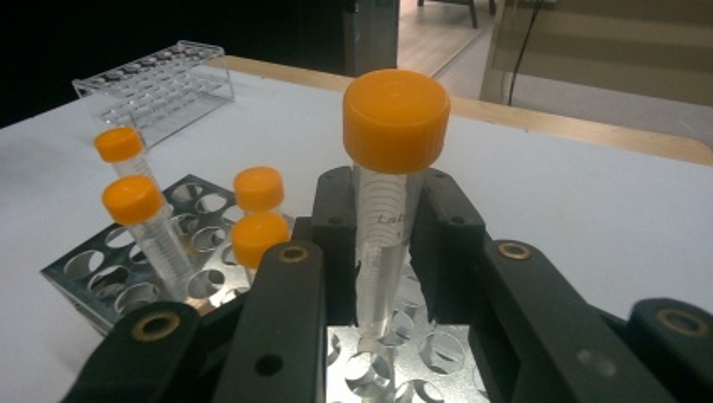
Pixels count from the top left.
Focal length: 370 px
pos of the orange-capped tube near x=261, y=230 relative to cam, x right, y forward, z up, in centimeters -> -3.4, 13.1, -1.1
